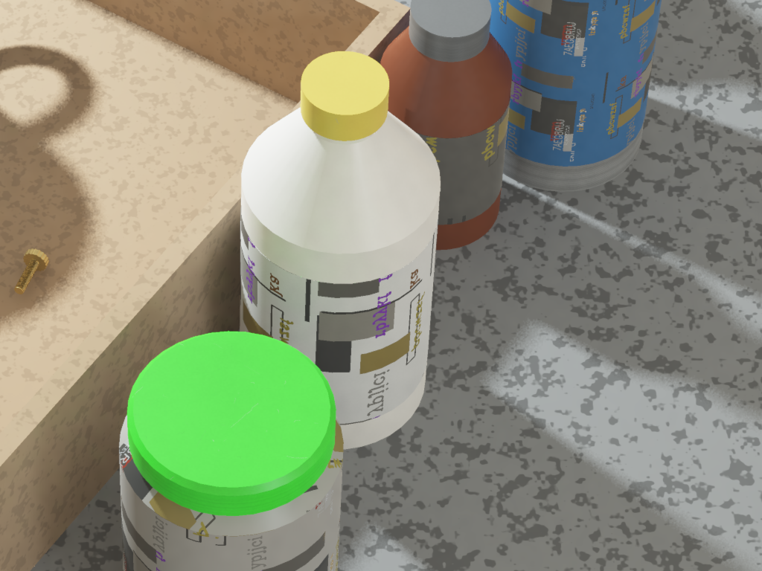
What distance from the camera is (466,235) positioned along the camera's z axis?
1308 mm

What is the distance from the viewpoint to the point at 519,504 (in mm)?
1233

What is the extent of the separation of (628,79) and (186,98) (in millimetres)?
183

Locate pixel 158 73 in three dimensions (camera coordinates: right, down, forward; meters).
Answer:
(-0.090, -0.086, 1.362)

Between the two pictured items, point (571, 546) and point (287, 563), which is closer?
point (287, 563)

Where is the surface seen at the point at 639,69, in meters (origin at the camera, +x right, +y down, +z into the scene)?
(0.099, -0.083, 1.298)

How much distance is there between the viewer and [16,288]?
1.279m

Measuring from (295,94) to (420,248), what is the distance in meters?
0.187

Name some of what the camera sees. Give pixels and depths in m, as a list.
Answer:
- bottle (344, 243): 1.160 m

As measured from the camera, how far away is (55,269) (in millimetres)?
1293

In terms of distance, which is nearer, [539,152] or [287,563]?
[287,563]

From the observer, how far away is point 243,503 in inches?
43.32

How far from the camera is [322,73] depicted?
3.769 feet

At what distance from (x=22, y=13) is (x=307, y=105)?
0.272 meters

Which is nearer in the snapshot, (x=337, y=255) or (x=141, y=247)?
(x=337, y=255)

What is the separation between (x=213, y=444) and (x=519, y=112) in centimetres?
25.6

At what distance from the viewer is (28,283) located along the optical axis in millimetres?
1283

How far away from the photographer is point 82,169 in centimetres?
132.7
